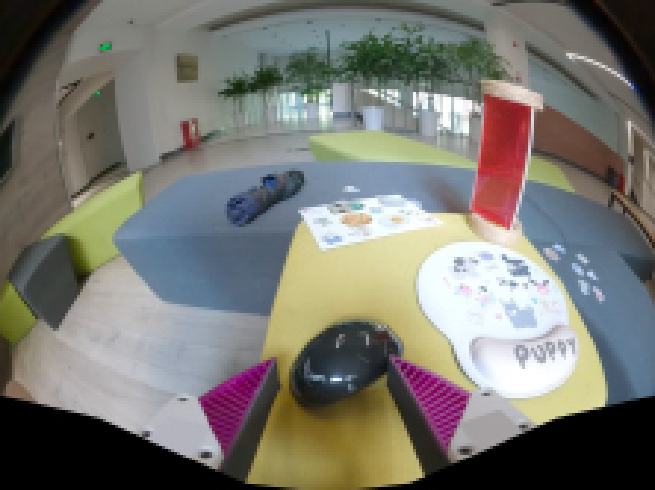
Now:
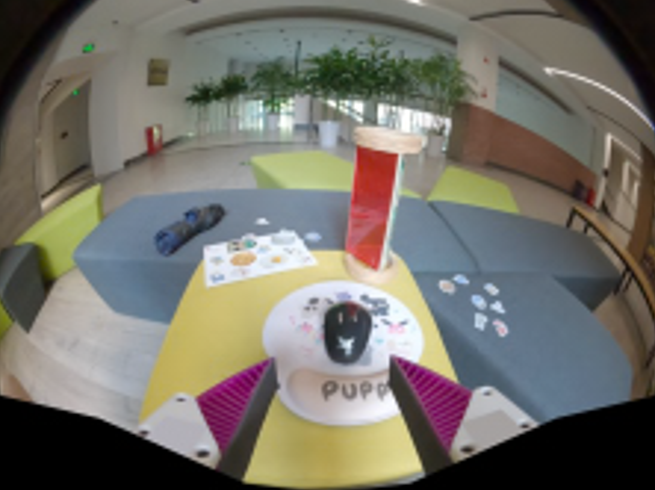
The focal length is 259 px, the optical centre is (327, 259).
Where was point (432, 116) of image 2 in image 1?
[471, 101]
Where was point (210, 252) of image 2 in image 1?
[311, 214]
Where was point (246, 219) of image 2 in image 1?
[332, 188]
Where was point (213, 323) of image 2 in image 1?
[346, 292]
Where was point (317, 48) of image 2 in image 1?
[349, 36]
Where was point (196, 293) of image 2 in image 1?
[308, 257]
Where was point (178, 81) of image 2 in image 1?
[208, 75]
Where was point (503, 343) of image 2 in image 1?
[603, 310]
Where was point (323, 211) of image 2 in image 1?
[411, 180]
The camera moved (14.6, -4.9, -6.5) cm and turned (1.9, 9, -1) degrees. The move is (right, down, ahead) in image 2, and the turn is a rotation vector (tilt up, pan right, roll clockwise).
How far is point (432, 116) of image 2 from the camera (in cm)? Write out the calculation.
Same point in image 1: (471, 101)
Lens distortion: too large to triangulate
Depth by eye ≈ 398.7 cm
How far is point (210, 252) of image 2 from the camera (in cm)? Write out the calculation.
Same point in image 1: (311, 214)
Lens distortion: too large to triangulate
Depth by eye ≈ 50.0 cm
